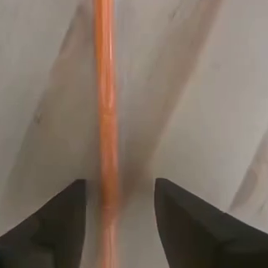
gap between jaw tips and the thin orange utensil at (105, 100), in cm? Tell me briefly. The gap is 3.6 cm.
